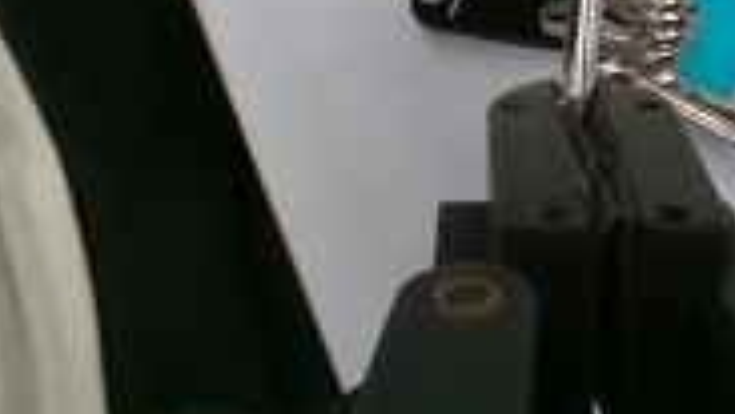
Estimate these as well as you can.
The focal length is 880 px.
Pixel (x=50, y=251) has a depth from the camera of 36.4 centimeters.
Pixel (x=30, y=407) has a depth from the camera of 35.8 centimeters.
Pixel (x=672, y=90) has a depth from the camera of 18.0 centimeters.
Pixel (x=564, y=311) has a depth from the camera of 8.2 centimeters.
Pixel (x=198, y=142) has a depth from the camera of 33.9 centimeters.
